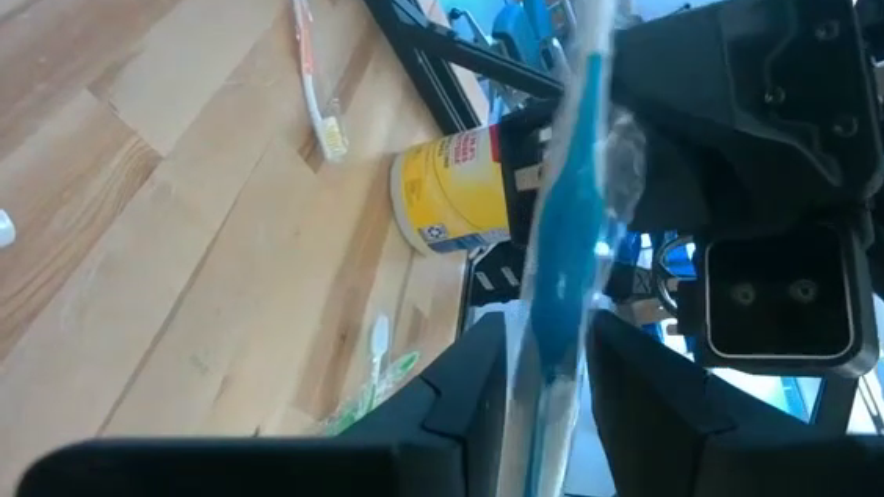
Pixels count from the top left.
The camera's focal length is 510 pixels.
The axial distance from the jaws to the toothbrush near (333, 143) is 0.278 m.
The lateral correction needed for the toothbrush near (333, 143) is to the left.
